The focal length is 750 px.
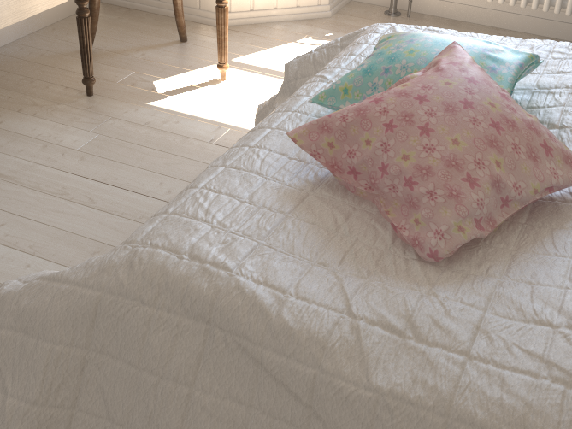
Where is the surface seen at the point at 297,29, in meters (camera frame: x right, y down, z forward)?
(0.05, -0.80, 3.20)

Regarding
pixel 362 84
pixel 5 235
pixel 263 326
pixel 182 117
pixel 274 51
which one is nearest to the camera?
pixel 263 326

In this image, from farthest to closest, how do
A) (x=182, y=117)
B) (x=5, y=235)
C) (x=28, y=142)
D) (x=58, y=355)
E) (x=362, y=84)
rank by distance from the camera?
(x=182, y=117) > (x=28, y=142) > (x=5, y=235) > (x=362, y=84) > (x=58, y=355)

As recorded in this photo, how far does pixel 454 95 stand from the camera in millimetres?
1164

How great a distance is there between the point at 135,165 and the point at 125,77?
0.62m

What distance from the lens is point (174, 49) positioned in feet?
9.67

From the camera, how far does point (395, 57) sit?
1396mm

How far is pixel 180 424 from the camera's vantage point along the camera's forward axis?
3.35 ft

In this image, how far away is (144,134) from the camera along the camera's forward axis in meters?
2.38

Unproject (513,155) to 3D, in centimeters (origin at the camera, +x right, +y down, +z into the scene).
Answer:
(34, -9, 112)

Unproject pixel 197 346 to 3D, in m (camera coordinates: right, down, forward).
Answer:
(-0.11, 0.17, 1.02)

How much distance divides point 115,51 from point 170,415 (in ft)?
7.04

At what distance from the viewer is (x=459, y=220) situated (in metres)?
1.06

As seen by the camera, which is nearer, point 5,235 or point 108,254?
point 108,254

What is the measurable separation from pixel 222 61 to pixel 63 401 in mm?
1792

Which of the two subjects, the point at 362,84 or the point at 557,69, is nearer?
the point at 362,84

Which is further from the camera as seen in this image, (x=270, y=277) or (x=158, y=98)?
(x=158, y=98)

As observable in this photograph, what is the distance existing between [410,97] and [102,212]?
3.62 feet

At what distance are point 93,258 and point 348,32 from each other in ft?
7.61

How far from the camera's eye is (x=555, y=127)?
54.8 inches

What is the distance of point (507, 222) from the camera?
1.16 m

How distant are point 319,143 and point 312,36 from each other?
79.5 inches

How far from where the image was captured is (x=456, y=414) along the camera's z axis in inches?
34.4
